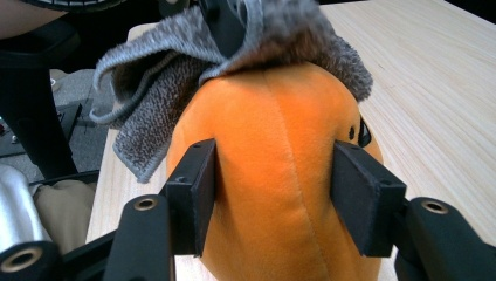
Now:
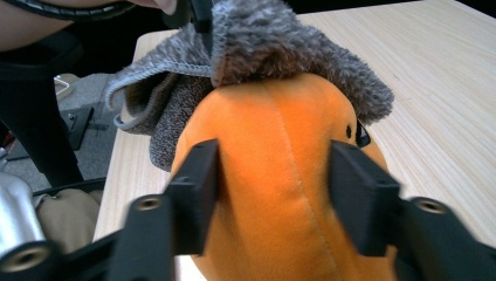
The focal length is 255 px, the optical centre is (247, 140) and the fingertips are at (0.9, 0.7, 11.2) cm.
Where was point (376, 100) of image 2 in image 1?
[360, 84]
